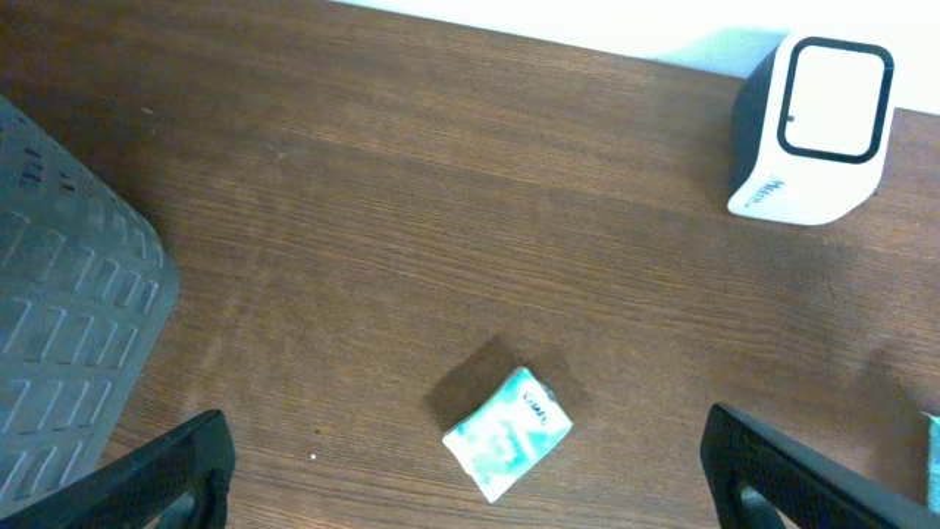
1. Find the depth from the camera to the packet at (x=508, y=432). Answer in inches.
The camera is 12.5 in from the packet at (x=508, y=432).
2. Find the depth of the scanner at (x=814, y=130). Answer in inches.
The camera is 13.7 in from the scanner at (x=814, y=130).
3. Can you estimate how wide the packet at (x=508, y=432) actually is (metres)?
My estimate is 0.052 m.
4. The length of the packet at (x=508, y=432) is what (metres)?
Around 0.078 m long.
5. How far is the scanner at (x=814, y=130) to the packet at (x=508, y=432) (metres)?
Roughly 0.312 m.
